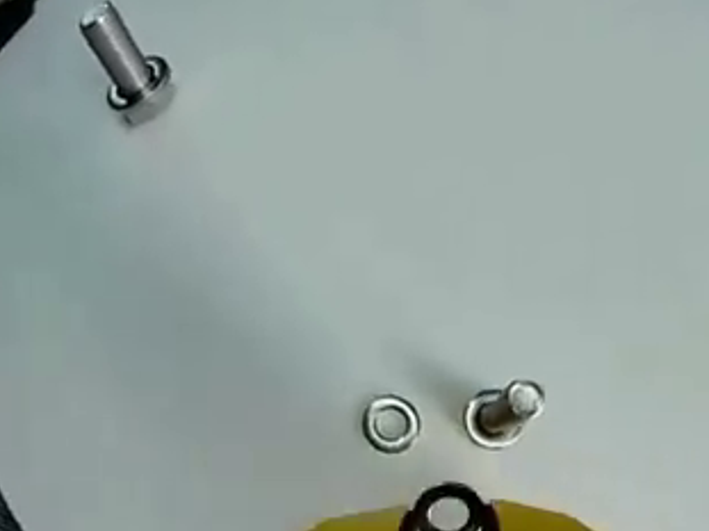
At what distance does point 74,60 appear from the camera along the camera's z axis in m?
0.275

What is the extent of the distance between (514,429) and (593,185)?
0.107 metres

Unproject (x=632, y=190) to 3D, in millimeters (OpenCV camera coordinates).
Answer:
(117, -34, 179)

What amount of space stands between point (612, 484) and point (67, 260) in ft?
0.831

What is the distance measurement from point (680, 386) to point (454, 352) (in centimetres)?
8.9

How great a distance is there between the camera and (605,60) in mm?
209

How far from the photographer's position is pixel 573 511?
137 mm

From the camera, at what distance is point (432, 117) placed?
0.205m

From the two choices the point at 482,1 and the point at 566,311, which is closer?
the point at 566,311

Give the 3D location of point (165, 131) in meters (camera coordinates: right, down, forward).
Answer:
(-0.098, -0.069, 0.227)

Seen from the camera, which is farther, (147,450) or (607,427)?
(147,450)

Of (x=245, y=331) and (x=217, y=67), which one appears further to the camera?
(x=217, y=67)

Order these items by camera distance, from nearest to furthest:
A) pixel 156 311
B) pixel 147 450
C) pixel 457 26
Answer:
pixel 147 450 → pixel 156 311 → pixel 457 26

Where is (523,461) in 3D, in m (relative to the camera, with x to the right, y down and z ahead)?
(0.056, 0.067, 0.146)

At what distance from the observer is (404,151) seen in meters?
0.200

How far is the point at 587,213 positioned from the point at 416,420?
0.107m

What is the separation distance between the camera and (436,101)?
0.209m

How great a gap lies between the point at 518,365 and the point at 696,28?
245 millimetres

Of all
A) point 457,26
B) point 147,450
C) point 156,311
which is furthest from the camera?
point 457,26

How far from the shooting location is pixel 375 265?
0.181 metres

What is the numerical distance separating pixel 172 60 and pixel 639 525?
0.319 metres

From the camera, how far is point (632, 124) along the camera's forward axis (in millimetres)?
192

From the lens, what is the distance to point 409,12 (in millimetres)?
237
